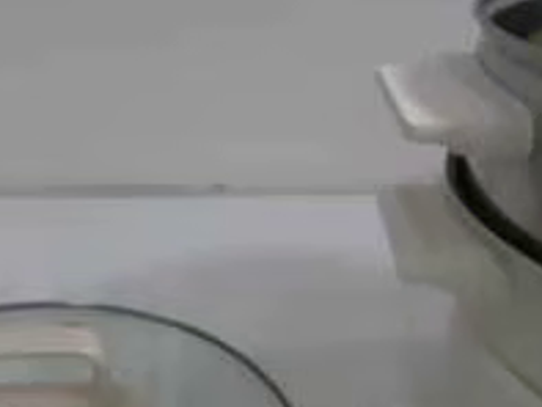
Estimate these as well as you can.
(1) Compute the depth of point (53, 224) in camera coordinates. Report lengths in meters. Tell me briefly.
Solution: Along the camera's viewing axis, point (53, 224) is 0.686 meters out.
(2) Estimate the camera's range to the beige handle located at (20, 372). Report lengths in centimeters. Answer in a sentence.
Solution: Seen from the camera, the beige handle located at (20, 372) lies at a depth of 43.0 centimeters.
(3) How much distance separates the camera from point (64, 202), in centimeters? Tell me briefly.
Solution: The camera is separated from point (64, 202) by 72.5 centimeters.
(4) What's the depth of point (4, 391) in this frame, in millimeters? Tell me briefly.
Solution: Along the camera's viewing axis, point (4, 391) is 428 millimeters out.
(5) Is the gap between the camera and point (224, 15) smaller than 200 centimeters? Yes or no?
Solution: yes
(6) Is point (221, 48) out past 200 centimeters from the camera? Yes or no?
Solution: no
